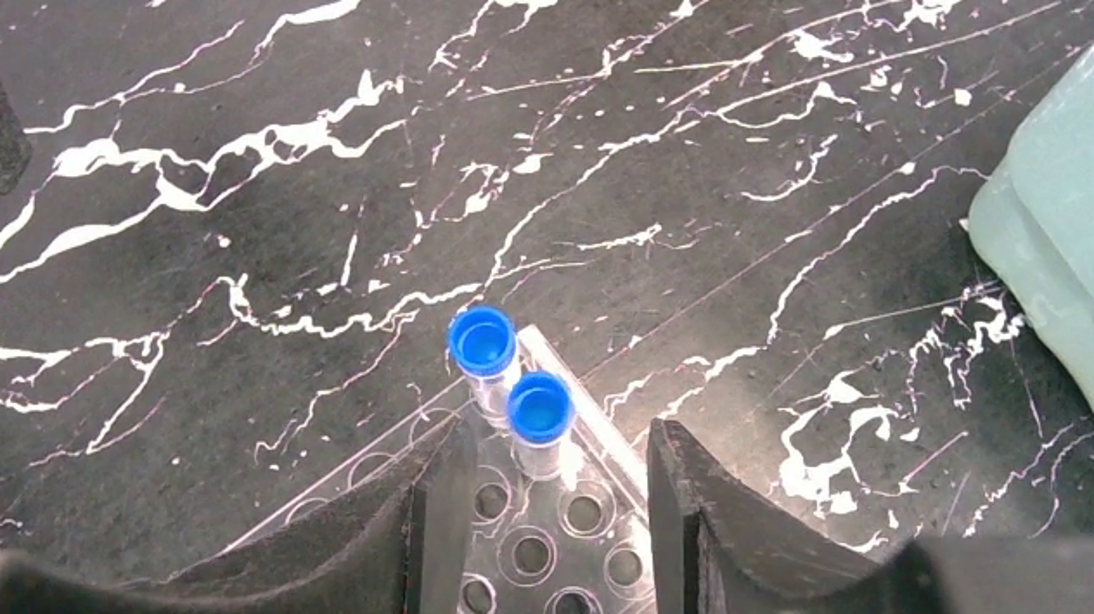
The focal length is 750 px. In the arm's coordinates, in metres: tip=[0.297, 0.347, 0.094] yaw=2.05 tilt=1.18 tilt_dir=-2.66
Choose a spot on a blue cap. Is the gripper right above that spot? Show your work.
Blue cap: at (542, 409)
Spot straight below the gripper: (557, 436)
Error right in the image ~ -0.003 m
Error up in the image ~ 0.005 m
Image right, in the arm's axes = (cos(yaw), sin(yaw)) = (cos(2.05), sin(2.05)) = (-0.461, 0.887)
Image up, in the arm's axes = (-sin(yaw), cos(yaw)) = (-0.887, -0.461)
Move = error right * image right + error up * image up = -0.003 * (-0.461, 0.887) + 0.005 * (-0.887, -0.461) = (-0.003, -0.005) m
Target = tip + move = (0.297, 0.347) + (-0.003, -0.005) = (0.294, 0.342) m
Length of the move = sqrt((-0.003)**2 + (-0.005)**2) = 0.006 m
Lined up (within 0.02 m)? 0.006 < 0.02, so yes
